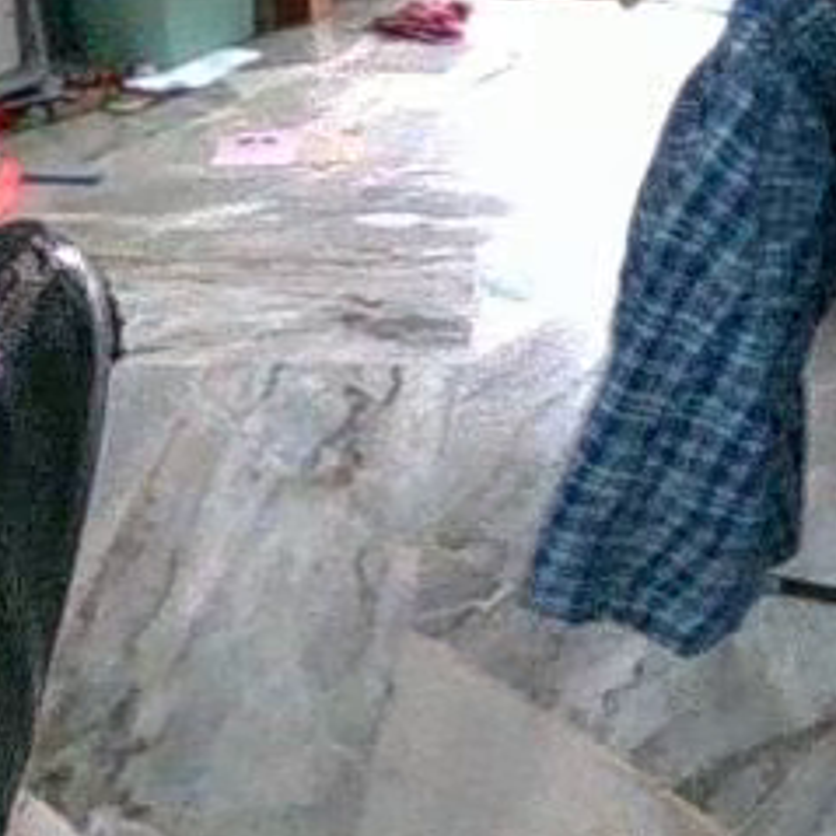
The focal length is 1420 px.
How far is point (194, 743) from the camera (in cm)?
113.4
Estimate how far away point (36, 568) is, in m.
0.085
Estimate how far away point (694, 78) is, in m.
0.665
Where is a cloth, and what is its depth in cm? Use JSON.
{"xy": [676, 508], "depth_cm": 70.0}
